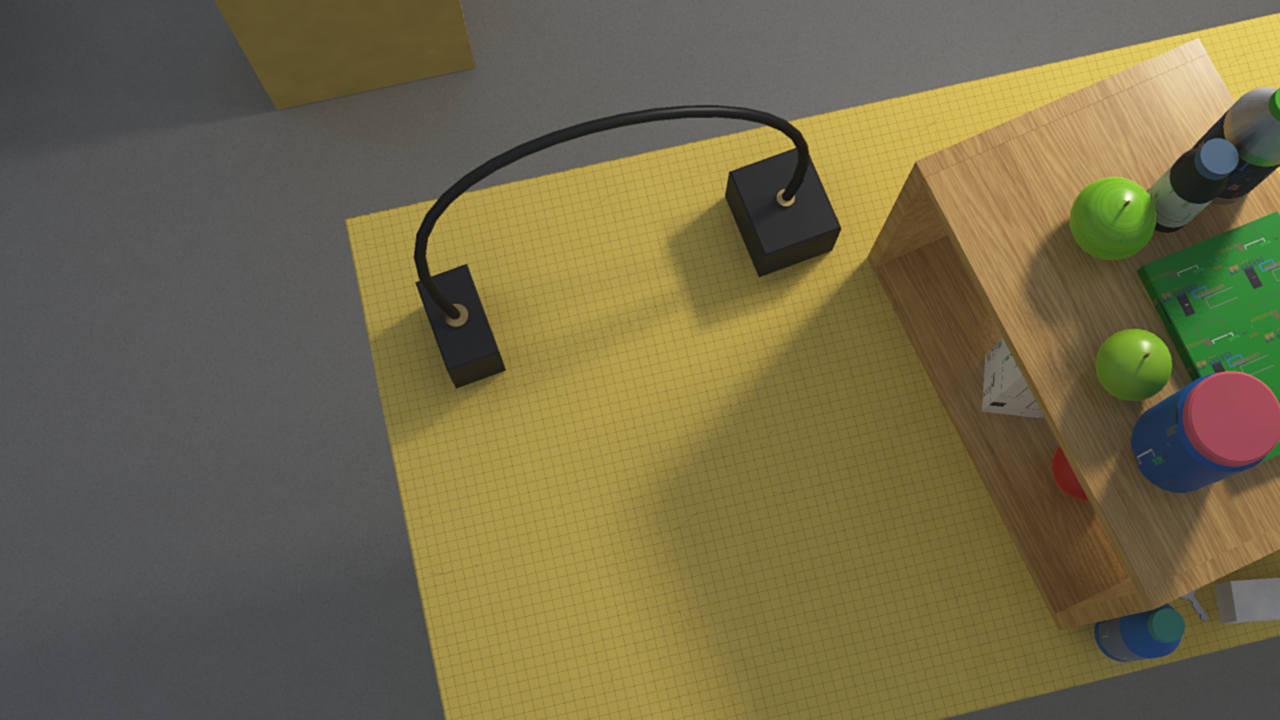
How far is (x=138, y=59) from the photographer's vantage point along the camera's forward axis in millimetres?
2377

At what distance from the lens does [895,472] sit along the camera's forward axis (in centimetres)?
151.6

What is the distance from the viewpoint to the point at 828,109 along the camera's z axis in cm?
236.3

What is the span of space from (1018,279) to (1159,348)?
13.3 cm

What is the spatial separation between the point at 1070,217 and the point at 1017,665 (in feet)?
1.552

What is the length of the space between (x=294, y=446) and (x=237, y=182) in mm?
435

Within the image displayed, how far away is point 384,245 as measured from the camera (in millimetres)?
1571

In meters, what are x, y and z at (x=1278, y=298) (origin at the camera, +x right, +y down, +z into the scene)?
(0.540, -0.052, 1.256)

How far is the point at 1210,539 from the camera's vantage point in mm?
1224

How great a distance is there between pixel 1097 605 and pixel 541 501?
0.545 metres

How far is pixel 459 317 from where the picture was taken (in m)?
1.463

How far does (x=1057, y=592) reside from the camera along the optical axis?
147.2 centimetres

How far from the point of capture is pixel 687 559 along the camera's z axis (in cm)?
149.4

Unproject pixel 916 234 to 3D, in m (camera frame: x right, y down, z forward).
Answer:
(0.278, -0.126, 1.492)

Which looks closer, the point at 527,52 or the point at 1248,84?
the point at 1248,84

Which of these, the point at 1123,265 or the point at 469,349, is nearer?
the point at 1123,265

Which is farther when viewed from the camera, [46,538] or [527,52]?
[527,52]
